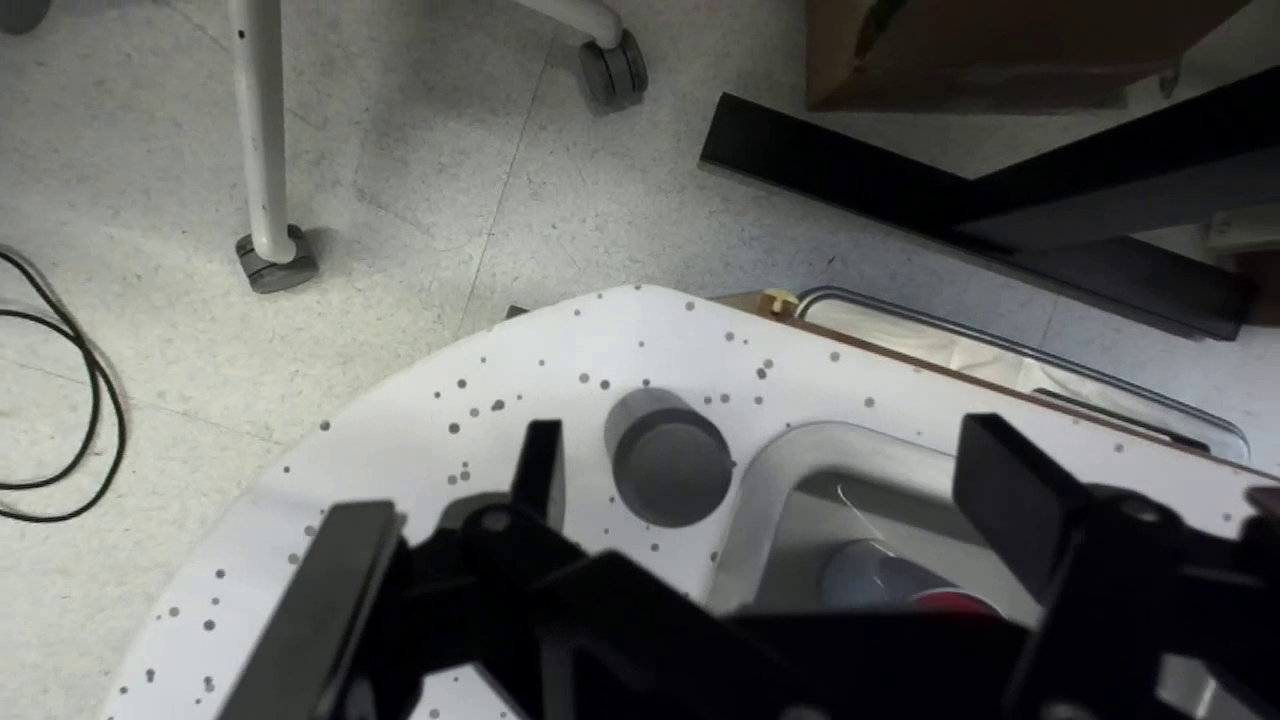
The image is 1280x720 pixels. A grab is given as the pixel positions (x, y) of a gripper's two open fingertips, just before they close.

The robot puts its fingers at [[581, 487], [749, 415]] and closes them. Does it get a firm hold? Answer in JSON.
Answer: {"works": true}

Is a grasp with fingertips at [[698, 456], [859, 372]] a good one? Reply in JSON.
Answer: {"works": false, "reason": "finger_hits_object"}

